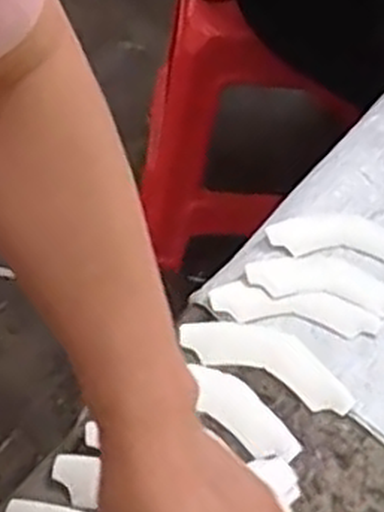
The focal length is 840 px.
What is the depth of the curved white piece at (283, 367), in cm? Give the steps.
Edge pixels: (180, 325), (353, 399)
Actual span ≈ 12.3 cm
Span in the image = √((353 − 180)² + (399 − 325)²) = 188 px
Distance = focal length × actual span / span in the image = 840 × 12.3 / 188 = 55.0 cm
